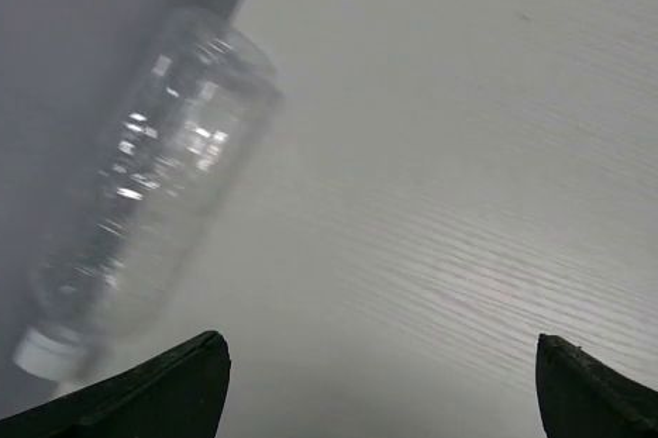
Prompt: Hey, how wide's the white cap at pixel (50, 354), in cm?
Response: Roughly 2.0 cm

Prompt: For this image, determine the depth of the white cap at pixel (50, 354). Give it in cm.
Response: Roughly 29.4 cm

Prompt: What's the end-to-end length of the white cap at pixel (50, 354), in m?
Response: Roughly 0.035 m

